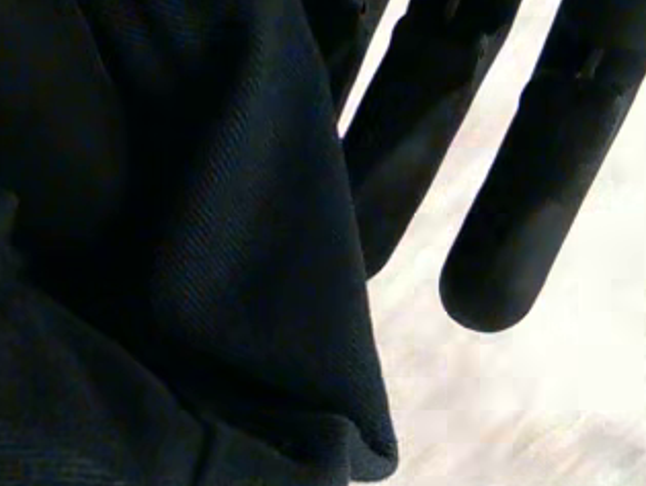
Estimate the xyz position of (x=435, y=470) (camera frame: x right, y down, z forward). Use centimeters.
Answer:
(8.3, 16.8, 59.6)

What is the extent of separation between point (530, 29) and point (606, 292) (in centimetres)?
23.0

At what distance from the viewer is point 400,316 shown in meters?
0.64

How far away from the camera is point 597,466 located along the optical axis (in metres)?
0.59

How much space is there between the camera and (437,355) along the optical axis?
0.62m

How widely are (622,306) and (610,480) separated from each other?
5.08 inches

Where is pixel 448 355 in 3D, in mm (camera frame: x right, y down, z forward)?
(94, 87, 624)

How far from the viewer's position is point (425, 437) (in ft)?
1.99

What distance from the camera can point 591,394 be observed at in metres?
0.60

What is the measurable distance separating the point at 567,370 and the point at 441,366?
0.297 ft

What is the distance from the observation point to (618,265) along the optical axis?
63.4 cm

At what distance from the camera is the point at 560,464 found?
58.9cm

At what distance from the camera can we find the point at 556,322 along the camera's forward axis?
62.4 centimetres

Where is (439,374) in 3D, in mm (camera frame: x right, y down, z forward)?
(88, 100, 620)

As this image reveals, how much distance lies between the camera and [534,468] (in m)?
0.59
